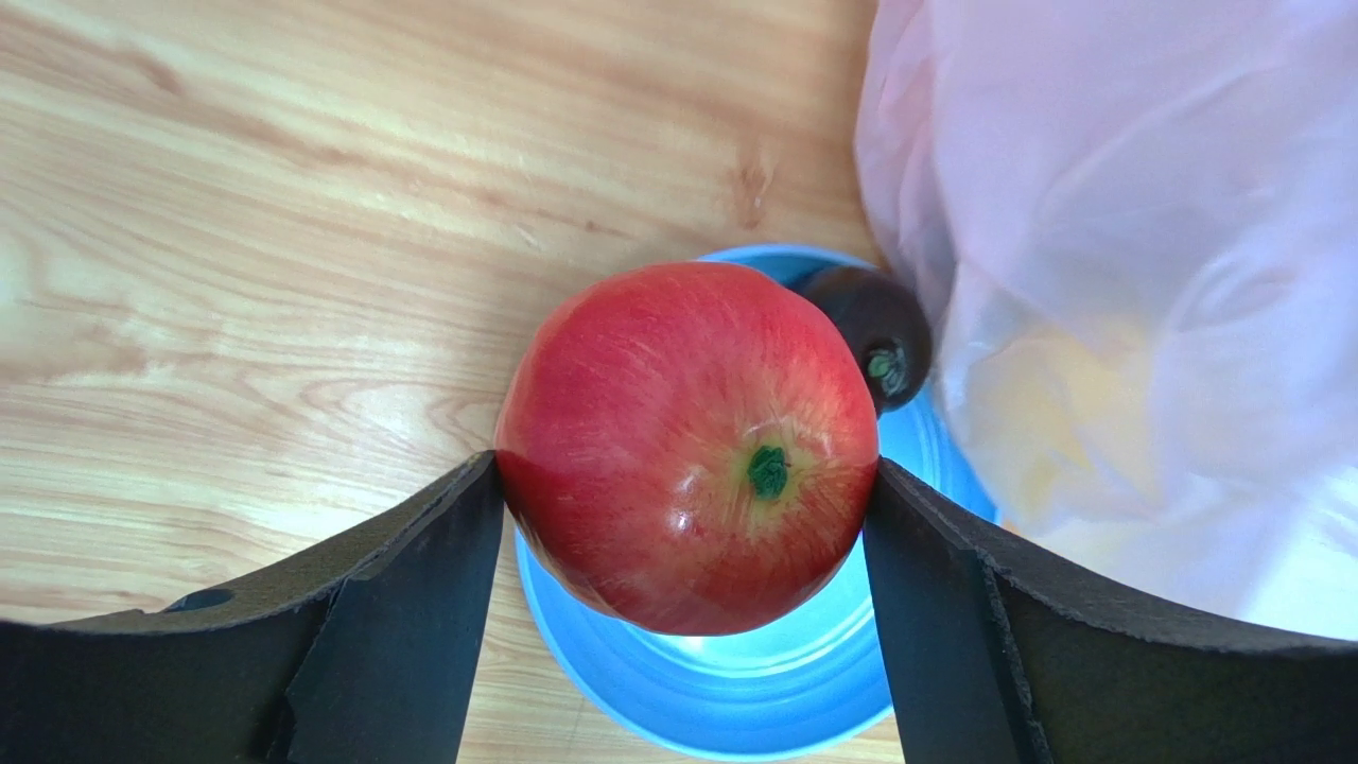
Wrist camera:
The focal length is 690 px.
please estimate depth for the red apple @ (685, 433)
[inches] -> 4.4
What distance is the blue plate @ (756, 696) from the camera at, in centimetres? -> 28.4
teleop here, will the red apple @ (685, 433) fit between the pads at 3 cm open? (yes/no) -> no
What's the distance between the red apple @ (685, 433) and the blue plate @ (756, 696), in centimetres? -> 21.1
